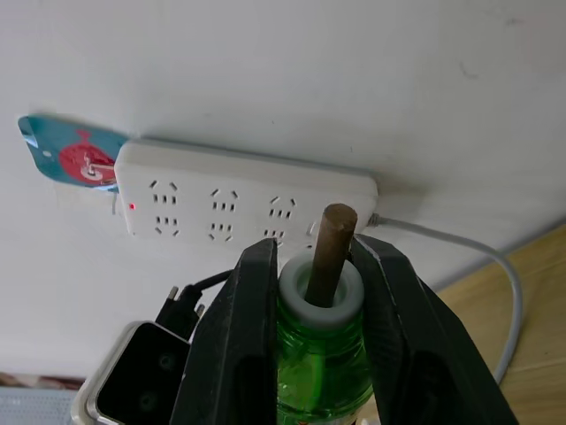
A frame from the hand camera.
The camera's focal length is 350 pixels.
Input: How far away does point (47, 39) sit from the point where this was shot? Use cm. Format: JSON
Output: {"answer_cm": 19.9}
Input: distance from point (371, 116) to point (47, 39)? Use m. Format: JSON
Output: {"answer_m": 0.206}
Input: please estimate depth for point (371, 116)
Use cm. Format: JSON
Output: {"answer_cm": 23.2}
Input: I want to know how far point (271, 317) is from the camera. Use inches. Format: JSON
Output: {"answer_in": 2.6}
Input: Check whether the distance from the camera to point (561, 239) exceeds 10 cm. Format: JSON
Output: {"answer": true}
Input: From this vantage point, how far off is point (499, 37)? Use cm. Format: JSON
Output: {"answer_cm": 18.4}
